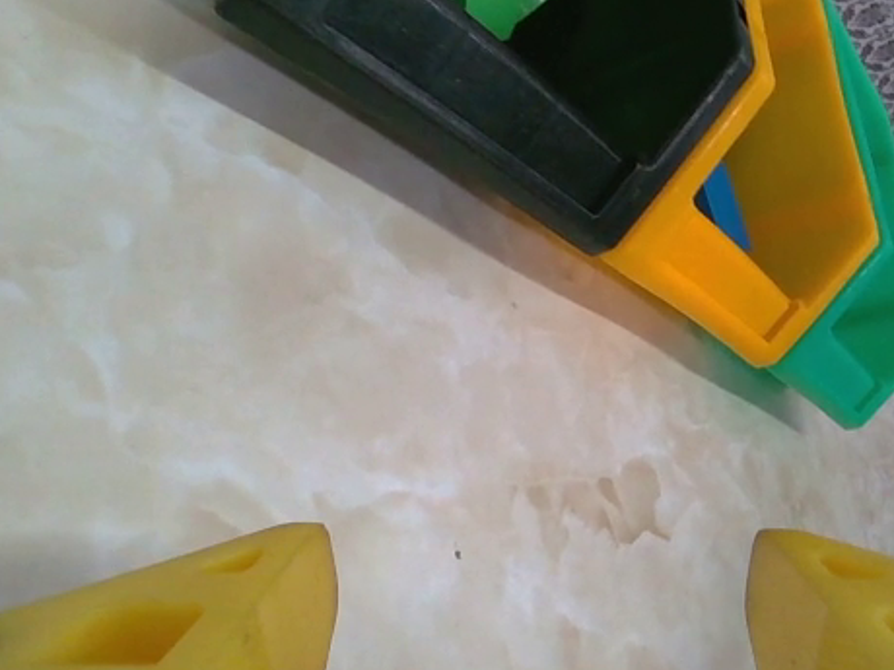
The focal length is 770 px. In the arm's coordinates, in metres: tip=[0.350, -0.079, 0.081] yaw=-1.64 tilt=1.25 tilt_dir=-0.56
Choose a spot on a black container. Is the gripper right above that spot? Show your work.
Black container: at (576, 115)
Going straight down, the gripper lands at: (212, 606)
Offset right in the picture ≈ 0.038 m
Offset up in the picture ≈ 0.114 m
Picture right, in the arm's axes = (cos(yaw), sin(yaw)) = (cos(-1.64), sin(-1.64)) = (-0.069, -0.998)
Picture up, in the arm's axes = (-sin(yaw), cos(yaw)) = (0.998, -0.069)
Move = offset right × picture right + offset up × picture up = 0.038 × (-0.069, -0.998) + 0.114 × (0.998, -0.069) = (0.111, -0.046) m
Goal = tip + move = (0.350, -0.079) + (0.111, -0.046) = (0.461, -0.125) m
Length of the move = √(0.111² + (-0.046)²) = 0.120 m
Lined up (within 0.02 m)? 0.120 ≥ 0.02, so no
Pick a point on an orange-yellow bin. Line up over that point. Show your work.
Orange-yellow bin: at (784, 142)
Going straight down, the gripper lands at: (212, 606)
Offset right in the picture ≈ 0.180 m
Offset up in the picture ≈ 0.201 m
Picture right, in the arm's axes = (cos(yaw), sin(yaw)) = (cos(-1.64), sin(-1.64)) = (-0.069, -0.998)
Picture up, in the arm's axes = (-sin(yaw), cos(yaw)) = (0.998, -0.069)
Move = offset right × picture right + offset up × picture up = 0.180 × (-0.069, -0.998) + 0.201 × (0.998, -0.069) = (0.188, -0.194) m
Goal = tip + move = (0.350, -0.079) + (0.188, -0.194) = (0.538, -0.273) m
Length of the move = √(0.188² + (-0.194)²) = 0.270 m
Already lined up (within 0.02 m)? 0.270 ≥ 0.02, so no
